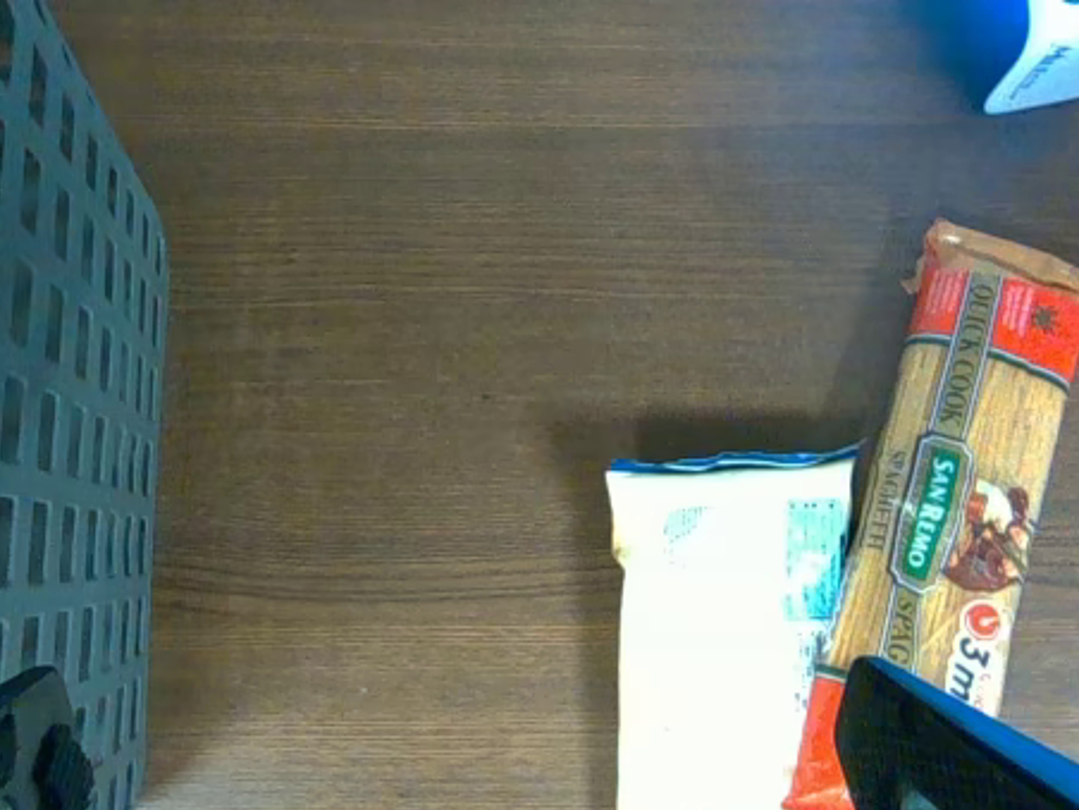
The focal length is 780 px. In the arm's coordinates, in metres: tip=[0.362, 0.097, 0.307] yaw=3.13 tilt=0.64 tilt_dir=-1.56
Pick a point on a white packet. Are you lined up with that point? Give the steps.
White packet: at (731, 517)
Where the gripper would land if lowered vertically: (469, 609)
Gap right in the picture ≈ 0.129 m
Gap up in the picture ≈ 0.047 m
Picture right, in the arm's axes = (cos(yaw), sin(yaw)) = (cos(3.13), sin(3.13)) = (-1.000, 0.012)
Picture up, in the arm's axes = (-sin(yaw), cos(yaw)) = (-0.012, -1.000)
Move = gap right × picture right + gap up × picture up = 0.129 × (-1.000, 0.012) + 0.047 × (-0.012, -1.000) = (-0.130, -0.045) m
New position = tip + move = (0.362, 0.097) + (-0.130, -0.045) = (0.232, 0.052) m
Distance to move = √((-0.130)² + (-0.045)²) = 0.138 m
Lined up (within 0.02 m)? 0.138 ≥ 0.02, so no
